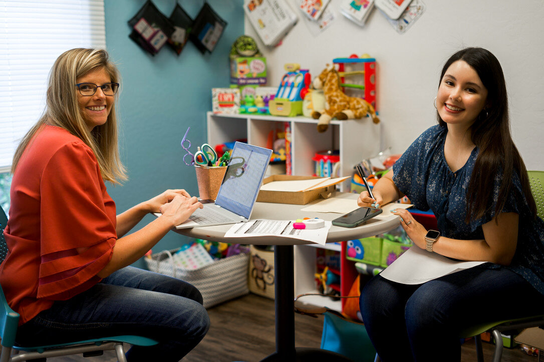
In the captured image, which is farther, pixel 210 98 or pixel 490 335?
pixel 210 98

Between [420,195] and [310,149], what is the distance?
1.19 m

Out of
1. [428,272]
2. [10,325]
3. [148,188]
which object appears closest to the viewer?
[10,325]

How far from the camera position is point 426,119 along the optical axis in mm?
2613

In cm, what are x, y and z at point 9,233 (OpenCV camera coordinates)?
(-72, 14, 142)

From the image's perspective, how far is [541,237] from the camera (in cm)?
154

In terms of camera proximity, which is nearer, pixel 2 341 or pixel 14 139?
pixel 2 341

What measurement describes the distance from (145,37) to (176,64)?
270mm

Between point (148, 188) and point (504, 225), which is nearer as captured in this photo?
point (504, 225)

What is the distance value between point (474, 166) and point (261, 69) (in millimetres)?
1919

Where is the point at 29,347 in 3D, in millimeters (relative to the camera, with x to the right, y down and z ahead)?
(-628, 432, 1339)

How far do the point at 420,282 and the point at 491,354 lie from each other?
3.21ft

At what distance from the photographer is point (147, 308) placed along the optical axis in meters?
1.40

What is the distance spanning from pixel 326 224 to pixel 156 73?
1.82m

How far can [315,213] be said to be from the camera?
1669 millimetres

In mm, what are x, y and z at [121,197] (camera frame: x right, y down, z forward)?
(-837, 90, 2877)

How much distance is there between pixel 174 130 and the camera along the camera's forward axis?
3104mm

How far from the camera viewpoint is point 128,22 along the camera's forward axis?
110 inches

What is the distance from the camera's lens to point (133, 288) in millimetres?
1490

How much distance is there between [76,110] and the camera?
4.75ft

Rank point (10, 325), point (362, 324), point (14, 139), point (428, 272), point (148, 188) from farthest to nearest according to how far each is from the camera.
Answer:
1. point (148, 188)
2. point (14, 139)
3. point (362, 324)
4. point (428, 272)
5. point (10, 325)

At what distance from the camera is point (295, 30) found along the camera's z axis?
3.09 m

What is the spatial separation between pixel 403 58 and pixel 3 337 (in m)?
2.17
